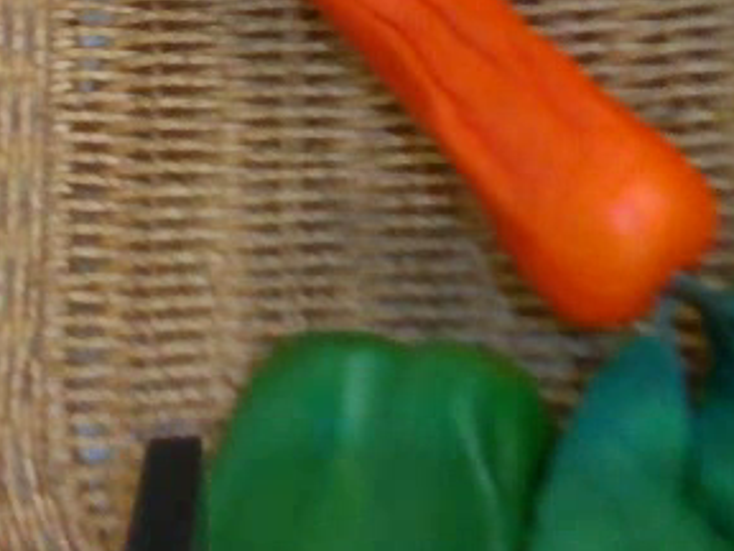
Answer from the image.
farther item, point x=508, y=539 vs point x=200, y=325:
Point x=200, y=325
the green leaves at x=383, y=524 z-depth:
0.28 meters
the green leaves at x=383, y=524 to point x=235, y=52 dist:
0.13 meters
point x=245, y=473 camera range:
0.28 meters
